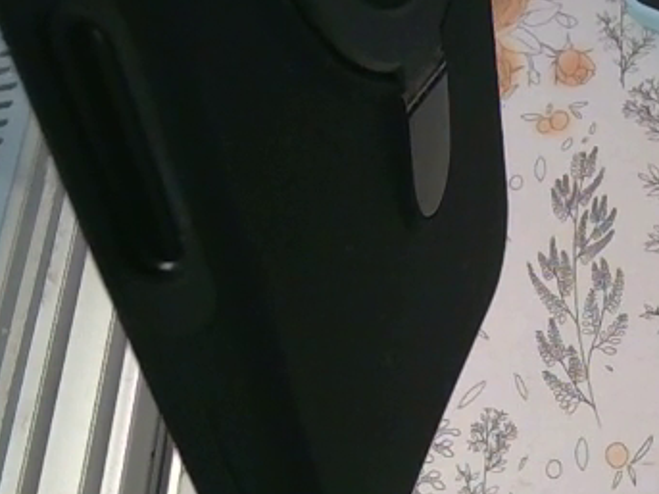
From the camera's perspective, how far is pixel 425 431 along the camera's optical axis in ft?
0.296

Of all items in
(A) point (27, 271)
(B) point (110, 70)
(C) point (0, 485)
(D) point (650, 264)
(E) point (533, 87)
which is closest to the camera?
(B) point (110, 70)

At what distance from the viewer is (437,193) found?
3.52 inches

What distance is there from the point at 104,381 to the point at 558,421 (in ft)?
0.642

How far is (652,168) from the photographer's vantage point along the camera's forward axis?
1.002 feet

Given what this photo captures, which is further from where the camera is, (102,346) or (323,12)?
(102,346)

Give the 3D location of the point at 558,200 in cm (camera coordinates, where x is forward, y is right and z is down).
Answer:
(31.8, 9.0, -1.9)

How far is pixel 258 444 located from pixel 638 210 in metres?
0.264

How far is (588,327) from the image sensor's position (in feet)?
0.955

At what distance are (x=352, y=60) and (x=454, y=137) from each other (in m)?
0.027

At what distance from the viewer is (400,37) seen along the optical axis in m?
0.077

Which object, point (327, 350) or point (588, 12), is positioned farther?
point (588, 12)

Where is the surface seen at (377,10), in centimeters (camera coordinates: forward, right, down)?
(7.2, 0.4, -2.0)

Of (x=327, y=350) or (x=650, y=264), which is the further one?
(x=650, y=264)

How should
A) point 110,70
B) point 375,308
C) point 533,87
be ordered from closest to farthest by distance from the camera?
point 110,70
point 375,308
point 533,87

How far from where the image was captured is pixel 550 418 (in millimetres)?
284

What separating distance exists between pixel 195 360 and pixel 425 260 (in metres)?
0.031

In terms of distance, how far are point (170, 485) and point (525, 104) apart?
21.0 centimetres

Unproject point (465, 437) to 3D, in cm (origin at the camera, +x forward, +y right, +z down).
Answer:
(29.6, 5.0, 6.9)

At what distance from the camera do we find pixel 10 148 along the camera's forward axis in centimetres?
45.4

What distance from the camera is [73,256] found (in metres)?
0.411

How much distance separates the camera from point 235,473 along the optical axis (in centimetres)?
7.1
